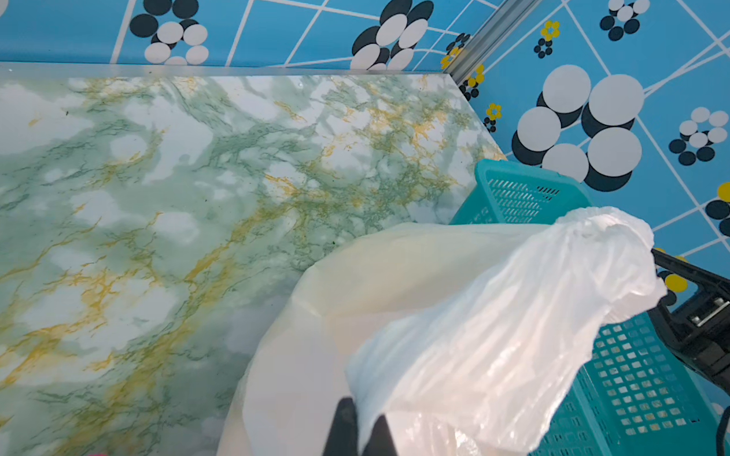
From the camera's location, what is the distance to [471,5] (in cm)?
62.2

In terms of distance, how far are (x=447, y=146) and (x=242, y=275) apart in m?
0.400

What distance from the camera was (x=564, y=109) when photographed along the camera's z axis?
685 millimetres

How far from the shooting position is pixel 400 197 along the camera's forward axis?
48.3 cm

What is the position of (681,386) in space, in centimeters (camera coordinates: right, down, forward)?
(36.5, 17.0, 47.5)

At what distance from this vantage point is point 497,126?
2.518 feet

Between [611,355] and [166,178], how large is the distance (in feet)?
1.815

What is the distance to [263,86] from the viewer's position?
428 mm

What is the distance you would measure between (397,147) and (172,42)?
291 mm

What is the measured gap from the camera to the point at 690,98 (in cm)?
57.6

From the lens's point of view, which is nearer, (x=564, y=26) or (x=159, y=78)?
(x=159, y=78)

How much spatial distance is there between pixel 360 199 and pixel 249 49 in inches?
8.30

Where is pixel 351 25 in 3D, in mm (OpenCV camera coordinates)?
(-17, -256, 503)

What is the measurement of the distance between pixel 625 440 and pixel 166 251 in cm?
55.7

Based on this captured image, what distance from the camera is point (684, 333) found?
311mm

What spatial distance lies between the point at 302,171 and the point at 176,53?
175mm

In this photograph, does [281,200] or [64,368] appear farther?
[281,200]

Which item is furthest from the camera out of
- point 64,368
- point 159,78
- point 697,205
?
point 697,205

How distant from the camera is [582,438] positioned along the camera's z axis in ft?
1.105

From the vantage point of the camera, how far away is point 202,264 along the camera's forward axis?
11.99 inches

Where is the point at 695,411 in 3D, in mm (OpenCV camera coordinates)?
(372, 193, 467)

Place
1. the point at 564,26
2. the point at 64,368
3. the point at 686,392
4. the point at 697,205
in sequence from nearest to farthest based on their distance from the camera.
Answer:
1. the point at 64,368
2. the point at 686,392
3. the point at 697,205
4. the point at 564,26

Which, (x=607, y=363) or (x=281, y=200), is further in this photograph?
(x=607, y=363)
